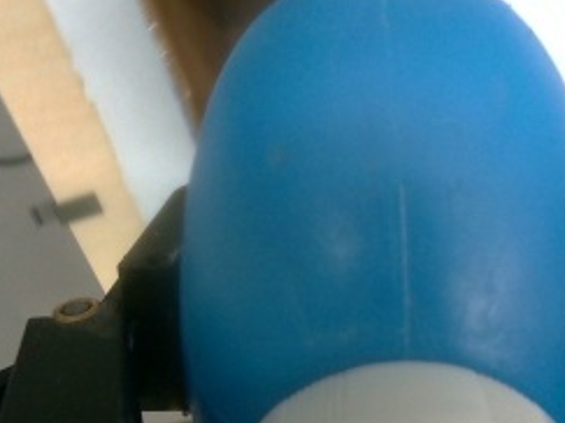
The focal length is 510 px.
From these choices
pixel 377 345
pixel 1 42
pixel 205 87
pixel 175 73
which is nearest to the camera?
pixel 377 345

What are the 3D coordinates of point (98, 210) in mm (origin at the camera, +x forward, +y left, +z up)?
(487, 172, 1)

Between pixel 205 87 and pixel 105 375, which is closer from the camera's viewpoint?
pixel 105 375

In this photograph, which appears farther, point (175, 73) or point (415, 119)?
point (175, 73)

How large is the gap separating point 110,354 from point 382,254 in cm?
3.7

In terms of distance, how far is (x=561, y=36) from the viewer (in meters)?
0.379

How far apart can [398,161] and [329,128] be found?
0.010 meters

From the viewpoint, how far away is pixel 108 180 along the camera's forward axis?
473 mm

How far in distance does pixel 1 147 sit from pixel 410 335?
1291mm

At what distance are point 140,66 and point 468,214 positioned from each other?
1.322 ft

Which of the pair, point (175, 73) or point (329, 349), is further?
point (175, 73)

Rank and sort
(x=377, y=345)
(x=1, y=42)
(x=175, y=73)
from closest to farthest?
(x=377, y=345) < (x=175, y=73) < (x=1, y=42)

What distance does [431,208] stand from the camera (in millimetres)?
64

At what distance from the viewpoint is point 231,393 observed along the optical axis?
0.067 metres

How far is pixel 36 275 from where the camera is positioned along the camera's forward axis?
1298 millimetres

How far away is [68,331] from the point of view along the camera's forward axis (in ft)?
0.232

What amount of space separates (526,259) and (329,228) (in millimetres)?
26

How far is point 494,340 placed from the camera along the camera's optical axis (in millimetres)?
60

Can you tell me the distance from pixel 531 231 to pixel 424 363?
0.022m

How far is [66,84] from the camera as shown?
439mm

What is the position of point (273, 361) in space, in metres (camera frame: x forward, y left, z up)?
(0.064, 0.001, -0.019)

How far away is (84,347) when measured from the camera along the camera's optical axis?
0.068 metres

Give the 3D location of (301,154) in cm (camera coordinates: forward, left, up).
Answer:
(6.8, -0.3, 0.8)
